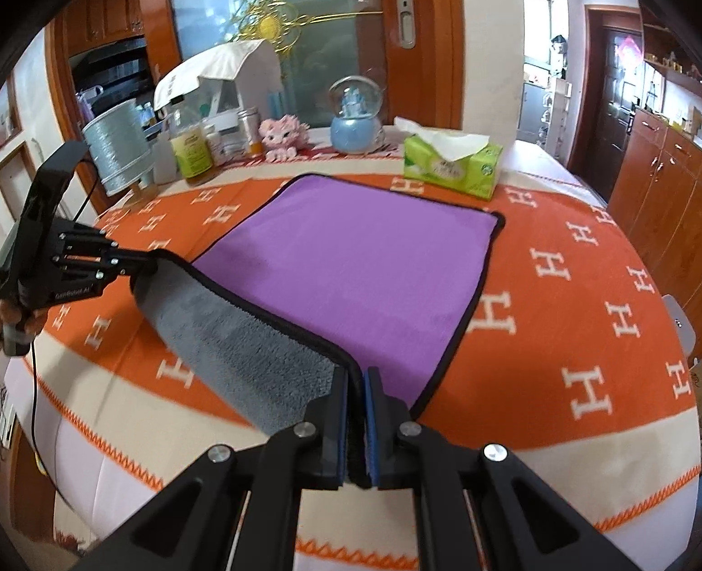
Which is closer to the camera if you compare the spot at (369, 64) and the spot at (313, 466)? spot at (313, 466)
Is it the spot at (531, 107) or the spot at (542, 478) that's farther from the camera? spot at (531, 107)
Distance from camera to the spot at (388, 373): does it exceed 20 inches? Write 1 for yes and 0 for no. 0
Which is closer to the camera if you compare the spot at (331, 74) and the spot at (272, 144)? spot at (272, 144)
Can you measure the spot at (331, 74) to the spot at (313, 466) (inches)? 32.2
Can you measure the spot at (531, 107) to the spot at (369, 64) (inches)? 110.6
